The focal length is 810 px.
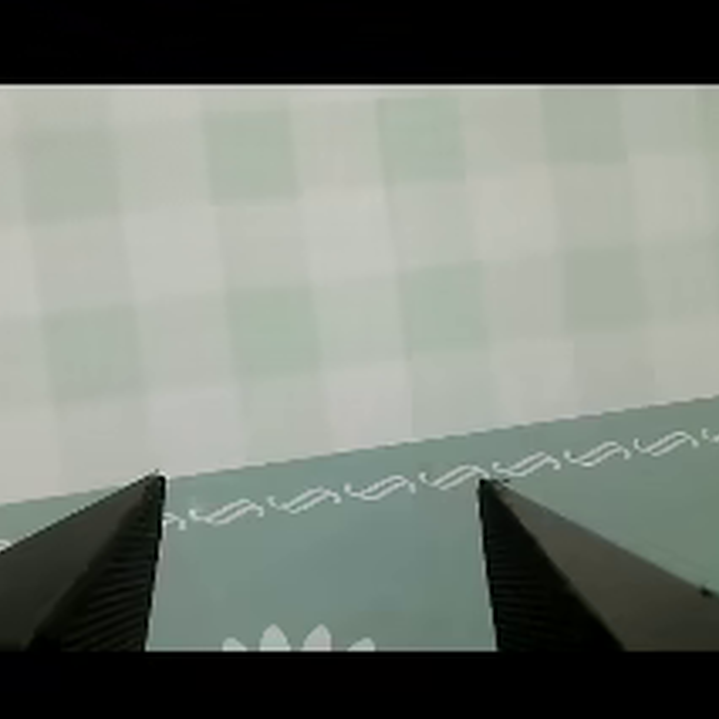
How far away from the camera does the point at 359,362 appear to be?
367 mm

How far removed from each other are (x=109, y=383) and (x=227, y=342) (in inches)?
2.13

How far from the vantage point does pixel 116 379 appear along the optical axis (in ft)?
1.145

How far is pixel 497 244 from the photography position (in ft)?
1.244

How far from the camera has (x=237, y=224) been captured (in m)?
0.360

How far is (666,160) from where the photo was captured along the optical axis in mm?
394

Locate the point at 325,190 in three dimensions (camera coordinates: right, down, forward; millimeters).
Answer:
(-15, -76, 366)

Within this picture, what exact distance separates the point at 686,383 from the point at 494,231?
0.390ft

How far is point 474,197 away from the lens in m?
0.378

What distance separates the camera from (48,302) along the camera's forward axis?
345 millimetres

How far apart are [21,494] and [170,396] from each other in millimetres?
75

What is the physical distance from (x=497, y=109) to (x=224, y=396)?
18.2cm

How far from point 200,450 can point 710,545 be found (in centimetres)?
24.7

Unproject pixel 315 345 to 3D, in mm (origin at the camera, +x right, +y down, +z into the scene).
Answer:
(-20, -6, 364)

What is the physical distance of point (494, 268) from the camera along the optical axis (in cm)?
37.9

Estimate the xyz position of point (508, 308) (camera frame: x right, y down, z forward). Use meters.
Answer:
(0.069, -0.023, 0.380)

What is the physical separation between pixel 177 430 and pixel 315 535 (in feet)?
0.254

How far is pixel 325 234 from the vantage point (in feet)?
1.201
